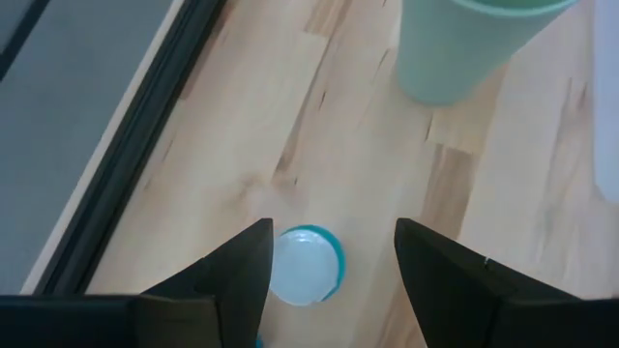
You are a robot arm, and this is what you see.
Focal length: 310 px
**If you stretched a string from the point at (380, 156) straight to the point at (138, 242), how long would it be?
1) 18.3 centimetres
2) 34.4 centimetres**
1

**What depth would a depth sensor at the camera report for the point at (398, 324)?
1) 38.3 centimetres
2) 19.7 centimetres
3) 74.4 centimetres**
2

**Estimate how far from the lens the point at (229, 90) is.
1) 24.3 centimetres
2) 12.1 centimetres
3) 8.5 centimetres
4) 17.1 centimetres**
1

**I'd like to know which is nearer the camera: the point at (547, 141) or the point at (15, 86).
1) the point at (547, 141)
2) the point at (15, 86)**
1

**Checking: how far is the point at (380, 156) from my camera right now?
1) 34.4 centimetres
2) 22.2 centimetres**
2

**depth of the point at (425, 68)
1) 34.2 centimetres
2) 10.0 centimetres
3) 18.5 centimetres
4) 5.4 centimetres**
3

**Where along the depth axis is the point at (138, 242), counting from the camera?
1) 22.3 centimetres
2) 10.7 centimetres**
1

